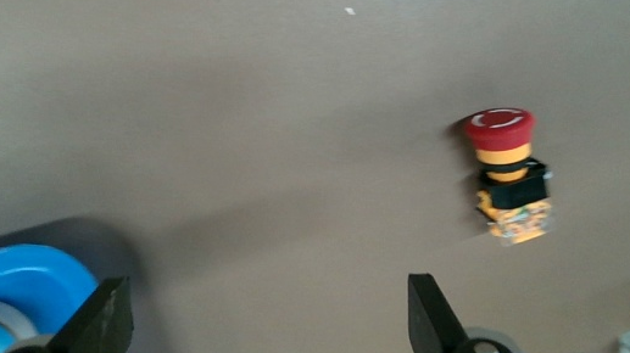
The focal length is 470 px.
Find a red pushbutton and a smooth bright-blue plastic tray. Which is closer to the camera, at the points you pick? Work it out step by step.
Red pushbutton: pixel (496, 129), depth ≈ 27.5 cm
Smooth bright-blue plastic tray: pixel (55, 274), depth ≈ 24.7 cm
Comparison: 24.7 < 27.5
Closer to the camera: smooth bright-blue plastic tray
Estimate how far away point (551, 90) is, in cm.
30.5
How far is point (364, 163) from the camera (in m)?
0.295
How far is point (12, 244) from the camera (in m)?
0.275
